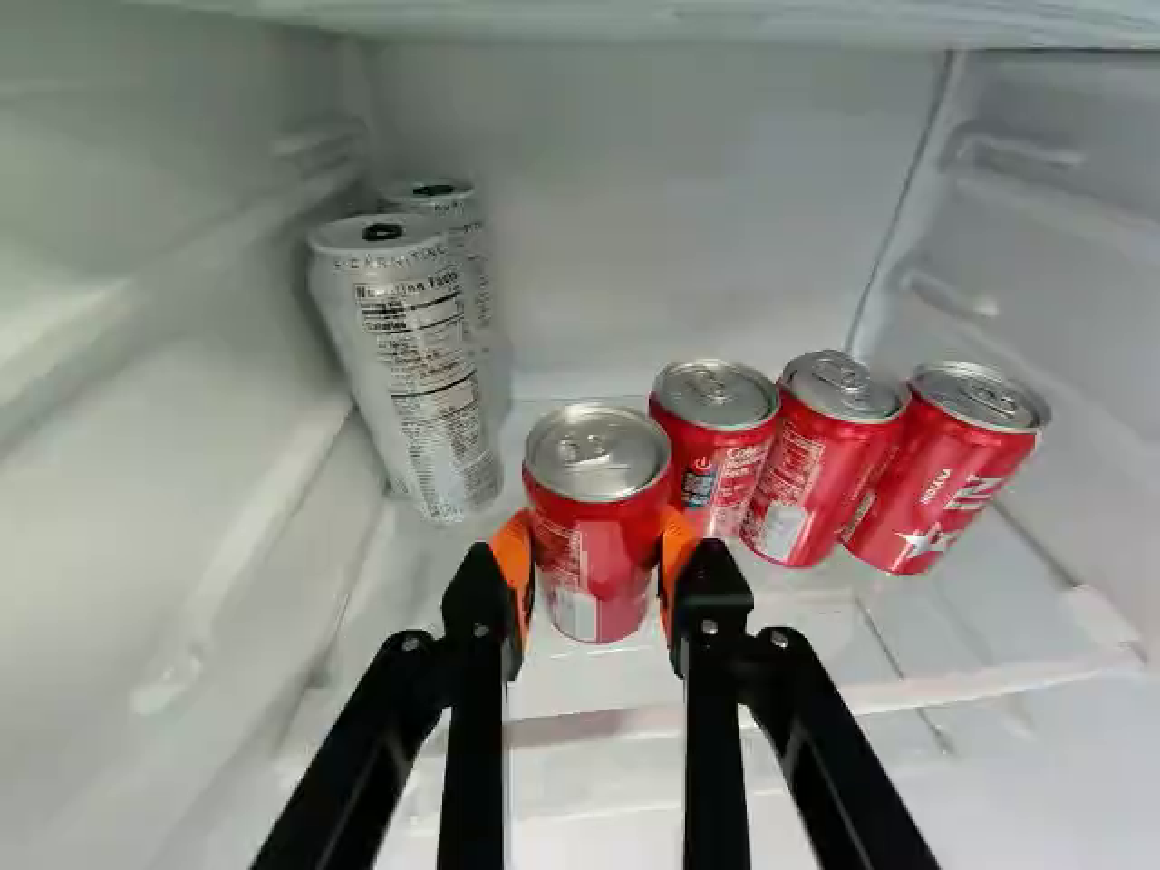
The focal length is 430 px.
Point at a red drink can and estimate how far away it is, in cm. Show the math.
Position in the image: (599, 461)
Opposite edges: (531, 523), (662, 523)
Size in pixels = 662 − 531 = 131 px
True size ≈ 4.0 cm
Depth = focal length × true size ÷ size in pixels = 430 × 4.0 ÷ 131 = 13.1 cm
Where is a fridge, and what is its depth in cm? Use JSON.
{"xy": [758, 182], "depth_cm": 29.2}
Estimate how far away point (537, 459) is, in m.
0.13
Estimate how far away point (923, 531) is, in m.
0.21
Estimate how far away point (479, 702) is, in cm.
10.5
